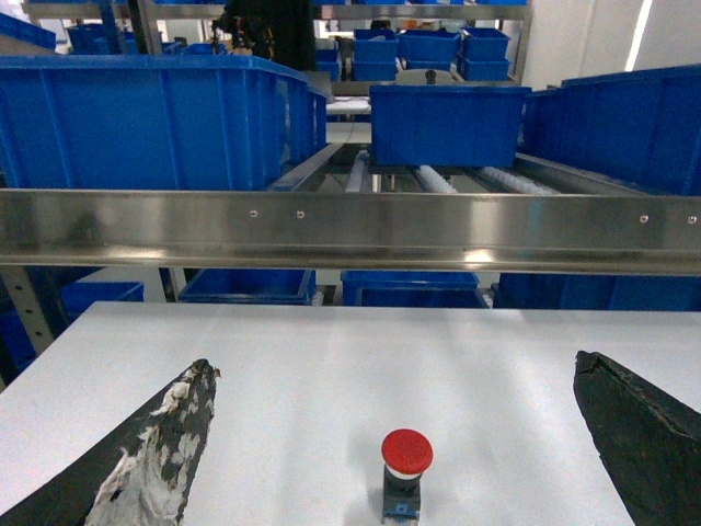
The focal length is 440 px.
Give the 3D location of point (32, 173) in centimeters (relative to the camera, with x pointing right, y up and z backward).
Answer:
(-40.1, 12.2, -53.5)

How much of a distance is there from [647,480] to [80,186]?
24.74 inches

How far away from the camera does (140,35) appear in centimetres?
131.7

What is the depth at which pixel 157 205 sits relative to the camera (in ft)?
1.735

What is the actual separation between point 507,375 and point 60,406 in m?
0.496

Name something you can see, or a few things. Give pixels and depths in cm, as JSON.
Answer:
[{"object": "white table", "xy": [330, 374], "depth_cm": 51.2}, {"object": "red button", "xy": [405, 468], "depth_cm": 31.7}]

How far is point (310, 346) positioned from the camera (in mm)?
556

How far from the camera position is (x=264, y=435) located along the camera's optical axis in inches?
17.04

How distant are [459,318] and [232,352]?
1.001 ft

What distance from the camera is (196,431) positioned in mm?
88

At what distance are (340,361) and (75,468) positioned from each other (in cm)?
47.1

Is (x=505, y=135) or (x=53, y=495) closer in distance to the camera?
(x=53, y=495)

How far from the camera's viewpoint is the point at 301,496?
0.375 meters

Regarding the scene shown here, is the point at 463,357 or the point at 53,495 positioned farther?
the point at 463,357

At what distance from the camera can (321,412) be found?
459 millimetres

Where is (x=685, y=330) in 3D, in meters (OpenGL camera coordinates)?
(0.439, -0.077, -0.592)

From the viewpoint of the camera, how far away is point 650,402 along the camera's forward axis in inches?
3.18
